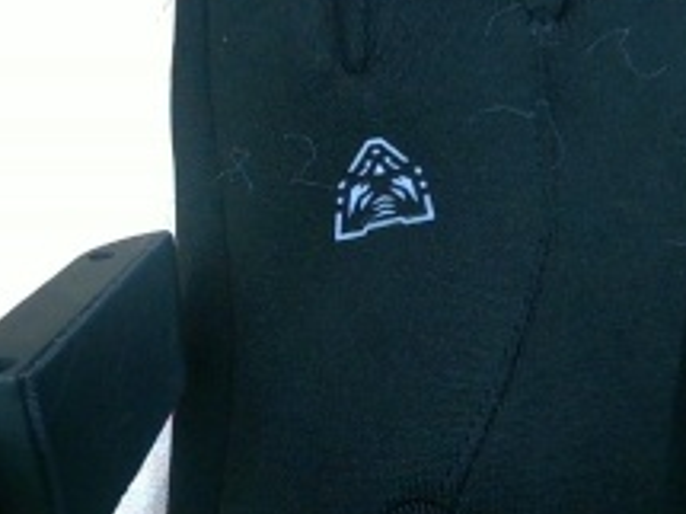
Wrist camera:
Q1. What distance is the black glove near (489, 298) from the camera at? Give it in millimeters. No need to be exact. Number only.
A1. 99

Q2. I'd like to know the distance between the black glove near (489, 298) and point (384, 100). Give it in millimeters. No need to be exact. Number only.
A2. 36

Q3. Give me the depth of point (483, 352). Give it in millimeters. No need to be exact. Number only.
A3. 96

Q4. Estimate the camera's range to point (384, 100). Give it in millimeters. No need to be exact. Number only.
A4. 111

